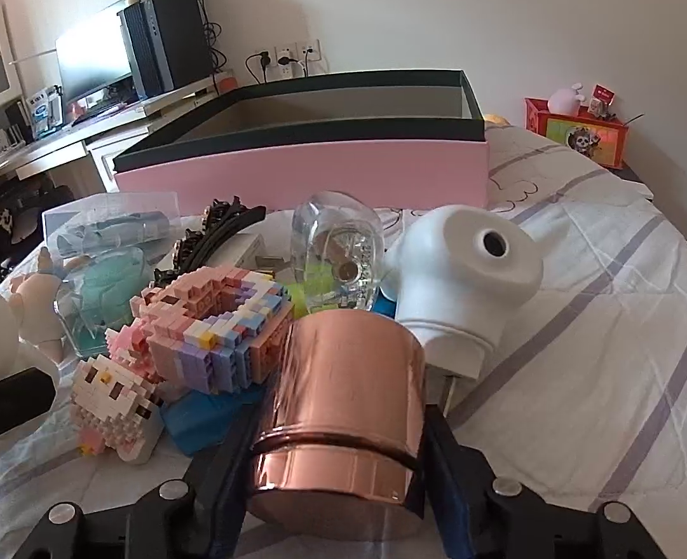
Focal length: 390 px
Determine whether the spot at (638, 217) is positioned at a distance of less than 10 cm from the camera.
nope

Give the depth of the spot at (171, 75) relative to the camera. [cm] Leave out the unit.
109.6

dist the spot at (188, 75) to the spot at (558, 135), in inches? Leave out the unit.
48.9

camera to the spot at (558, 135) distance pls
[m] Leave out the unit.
1.041

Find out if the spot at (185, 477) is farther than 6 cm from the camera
yep

